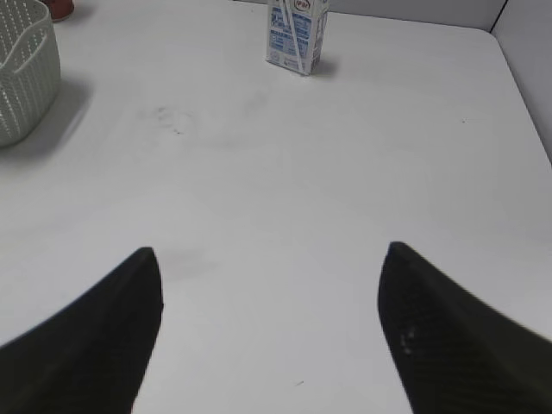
Q1. By how much, and which way, is the basket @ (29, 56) off to the side of the gripper?
A1. Should be 8.8 in left.

Q2. Find the gripper-frame vertical offset from the pointing axis to the basket.
A2. Offset is 0.9 in up.

Q3. If the gripper moves 32 in in the direction it points, is it still short of the basket, or not? (yes/no)
A3. No.

